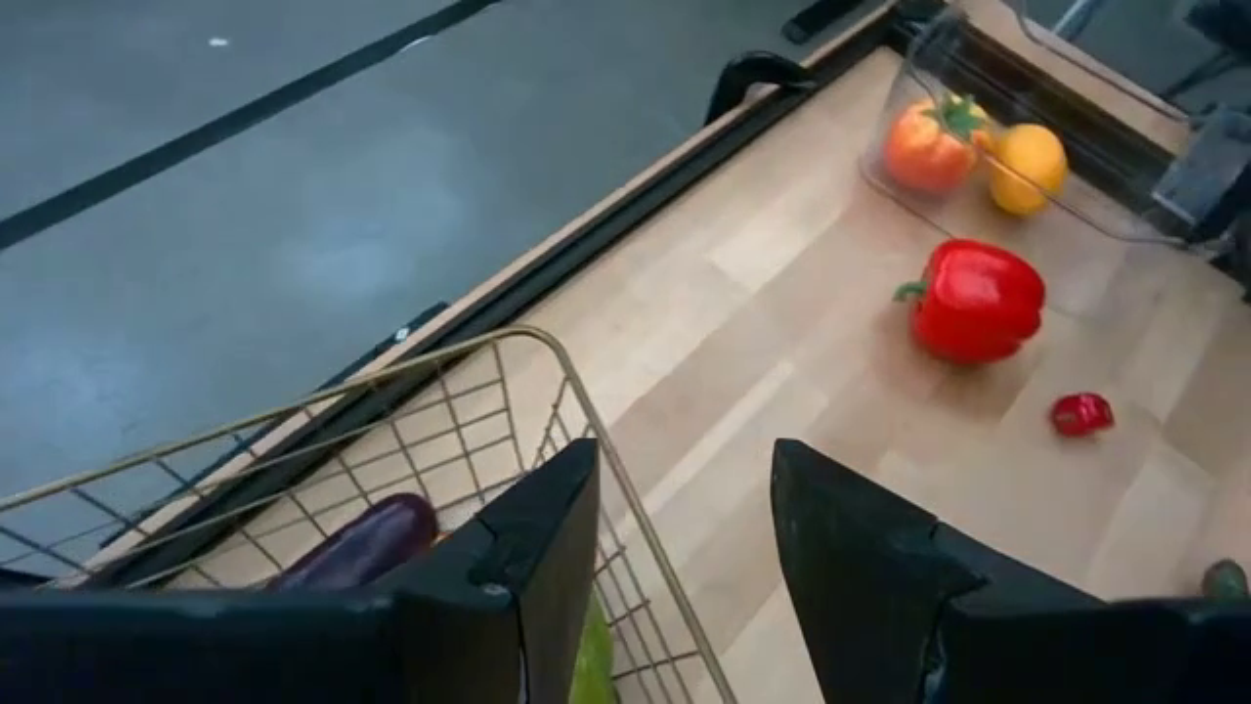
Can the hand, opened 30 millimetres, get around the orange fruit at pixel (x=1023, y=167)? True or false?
false
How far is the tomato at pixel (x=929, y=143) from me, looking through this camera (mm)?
~490 millimetres
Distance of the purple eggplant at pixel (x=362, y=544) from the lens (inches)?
~12.7 inches
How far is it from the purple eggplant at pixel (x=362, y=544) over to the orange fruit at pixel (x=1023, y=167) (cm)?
~54.6 centimetres
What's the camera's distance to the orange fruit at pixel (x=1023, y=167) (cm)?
~50.3 centimetres
